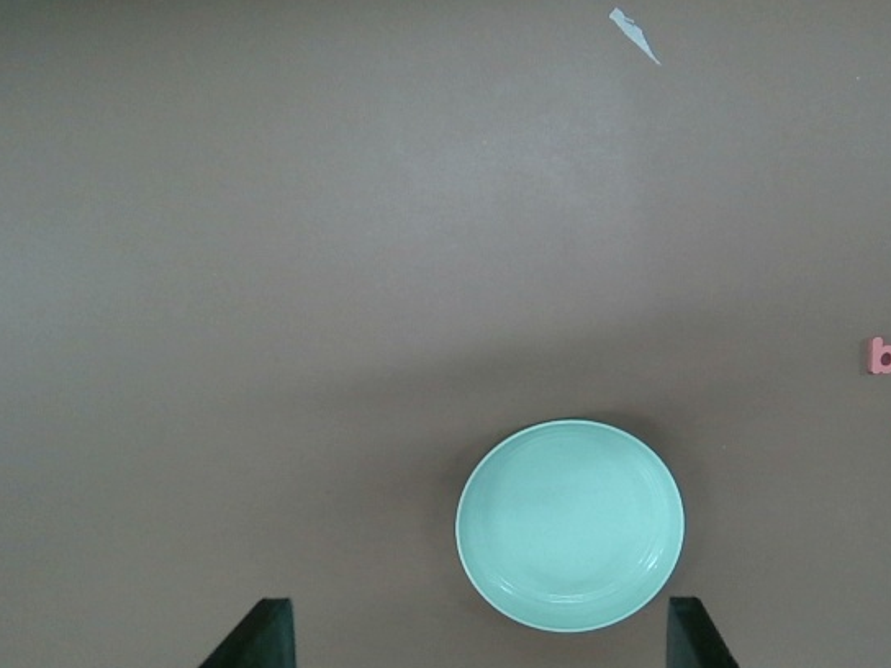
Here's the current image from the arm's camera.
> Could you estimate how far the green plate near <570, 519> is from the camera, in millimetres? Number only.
567
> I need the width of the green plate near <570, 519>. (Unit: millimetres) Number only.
196
